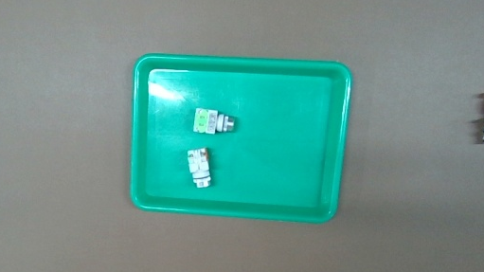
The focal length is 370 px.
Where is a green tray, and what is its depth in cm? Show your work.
Position in the image: (287, 136)
Edge pixels: (132, 128), (345, 144)
Size in the image = √((345 - 132)² + (144 - 128)²) = 214 px
Physical size ≈ 34.0 cm
Distance from the camera = focal length · physical size / size in the image = 370 · 34.0 / 214 = 58.8 cm
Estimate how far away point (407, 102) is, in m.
0.58
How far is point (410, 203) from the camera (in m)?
0.60
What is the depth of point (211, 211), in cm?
61.0
